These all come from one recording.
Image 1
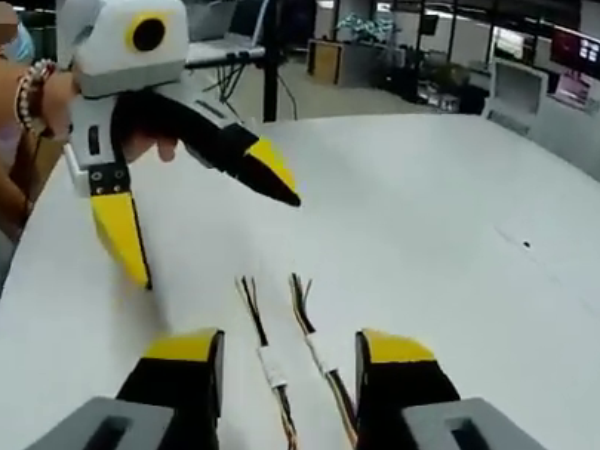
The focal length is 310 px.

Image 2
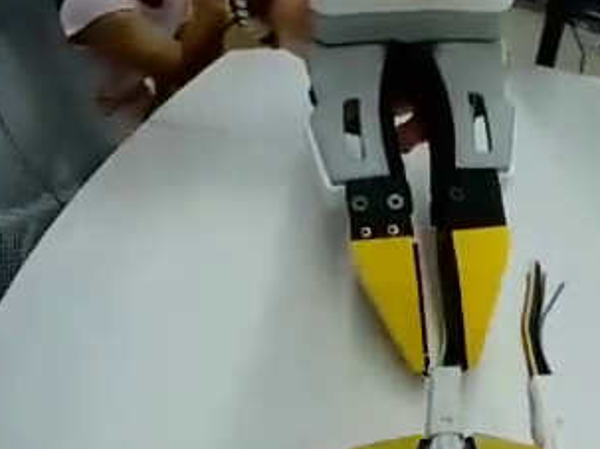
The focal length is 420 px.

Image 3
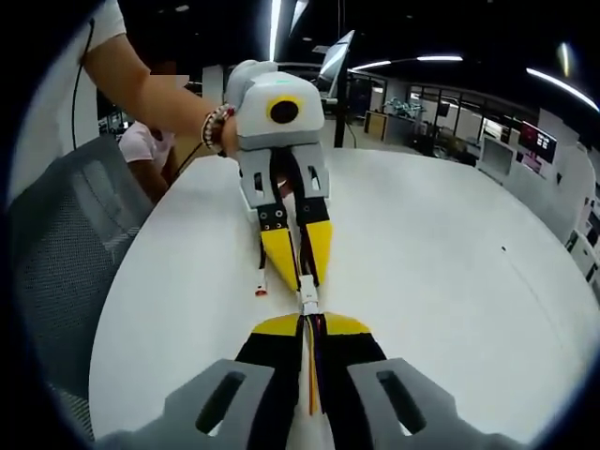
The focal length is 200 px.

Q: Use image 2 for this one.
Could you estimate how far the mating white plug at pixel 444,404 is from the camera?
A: 123 millimeters.
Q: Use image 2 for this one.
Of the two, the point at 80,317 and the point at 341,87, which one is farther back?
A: The point at 80,317.
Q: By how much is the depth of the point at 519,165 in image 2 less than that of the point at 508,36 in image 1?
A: 3183 millimeters.
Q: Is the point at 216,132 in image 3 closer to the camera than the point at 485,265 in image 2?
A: No.
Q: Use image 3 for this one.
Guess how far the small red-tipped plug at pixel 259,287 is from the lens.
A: 169 millimeters.
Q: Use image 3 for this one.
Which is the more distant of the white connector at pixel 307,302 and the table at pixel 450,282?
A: The table.
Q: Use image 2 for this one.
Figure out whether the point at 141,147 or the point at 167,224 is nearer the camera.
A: The point at 167,224.
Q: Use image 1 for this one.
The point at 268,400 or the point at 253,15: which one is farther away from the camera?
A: The point at 253,15.
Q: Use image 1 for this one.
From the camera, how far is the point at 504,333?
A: 227 millimeters.
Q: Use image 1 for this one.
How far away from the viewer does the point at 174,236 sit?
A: 310 millimeters.
